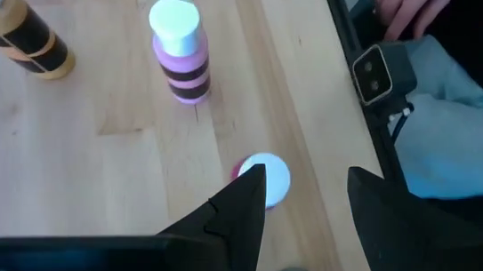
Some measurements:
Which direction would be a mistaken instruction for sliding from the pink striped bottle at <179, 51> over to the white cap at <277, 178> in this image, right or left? Left.
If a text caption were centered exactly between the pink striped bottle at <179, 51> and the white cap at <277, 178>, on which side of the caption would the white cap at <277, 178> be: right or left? Right.
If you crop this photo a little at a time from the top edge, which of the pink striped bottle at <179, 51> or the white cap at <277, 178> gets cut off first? The pink striped bottle.
